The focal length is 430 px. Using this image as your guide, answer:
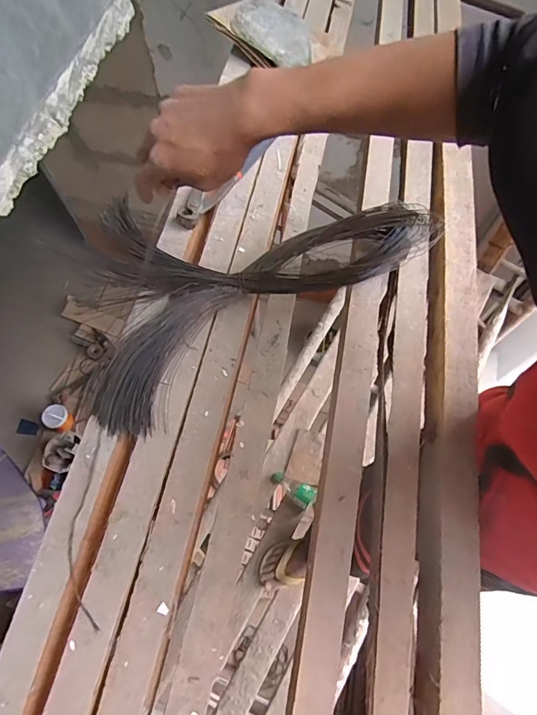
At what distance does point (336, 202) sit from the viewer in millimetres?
1821

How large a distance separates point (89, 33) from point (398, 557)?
849mm

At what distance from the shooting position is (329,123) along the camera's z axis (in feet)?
1.103

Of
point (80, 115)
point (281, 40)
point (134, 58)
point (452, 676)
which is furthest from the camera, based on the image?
point (80, 115)

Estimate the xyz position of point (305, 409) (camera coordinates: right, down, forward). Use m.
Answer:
(0.116, 0.161, 1.345)

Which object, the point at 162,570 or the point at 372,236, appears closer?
the point at 162,570

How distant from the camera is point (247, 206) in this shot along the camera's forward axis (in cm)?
58.8

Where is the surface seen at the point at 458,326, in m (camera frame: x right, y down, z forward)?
(0.215, -0.035, 0.489)

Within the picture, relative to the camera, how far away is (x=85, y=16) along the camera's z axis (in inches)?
25.83

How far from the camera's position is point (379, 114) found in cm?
33.0

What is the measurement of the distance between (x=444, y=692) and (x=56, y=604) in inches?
13.74

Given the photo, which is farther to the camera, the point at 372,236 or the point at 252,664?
the point at 252,664

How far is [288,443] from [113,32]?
40.63 inches

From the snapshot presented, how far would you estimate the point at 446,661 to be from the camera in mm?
377

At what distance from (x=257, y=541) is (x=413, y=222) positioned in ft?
3.232

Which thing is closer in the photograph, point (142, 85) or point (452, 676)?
point (452, 676)

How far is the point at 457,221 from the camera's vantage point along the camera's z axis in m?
0.544

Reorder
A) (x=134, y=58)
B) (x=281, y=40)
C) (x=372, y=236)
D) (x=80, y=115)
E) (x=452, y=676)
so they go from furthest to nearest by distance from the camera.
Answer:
(x=80, y=115)
(x=134, y=58)
(x=281, y=40)
(x=372, y=236)
(x=452, y=676)

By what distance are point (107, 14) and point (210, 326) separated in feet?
1.932

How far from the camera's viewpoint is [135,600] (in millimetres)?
410

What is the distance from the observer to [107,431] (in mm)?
456

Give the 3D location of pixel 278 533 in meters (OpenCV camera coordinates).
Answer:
(0.027, 0.492, 1.211)
